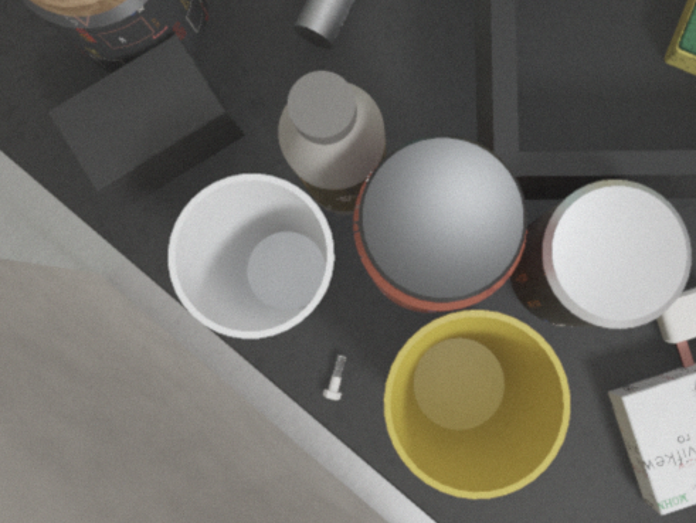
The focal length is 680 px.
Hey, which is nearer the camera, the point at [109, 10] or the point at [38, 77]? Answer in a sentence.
From the camera's viewpoint, the closer of the point at [109, 10] and the point at [38, 77] is the point at [109, 10].
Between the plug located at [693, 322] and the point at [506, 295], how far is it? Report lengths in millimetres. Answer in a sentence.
In the real scene, the point at [506, 295] and the plug located at [693, 322] are separated by 117 millimetres, point to point.
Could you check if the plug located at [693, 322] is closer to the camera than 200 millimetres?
nope
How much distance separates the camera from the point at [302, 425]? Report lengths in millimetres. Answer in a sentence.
The distance between the lens and the point at [302, 425] is 1220 millimetres.
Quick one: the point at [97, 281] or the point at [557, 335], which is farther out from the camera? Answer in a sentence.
Of the pair the point at [557, 335] and the point at [97, 281], the one farther out is the point at [97, 281].
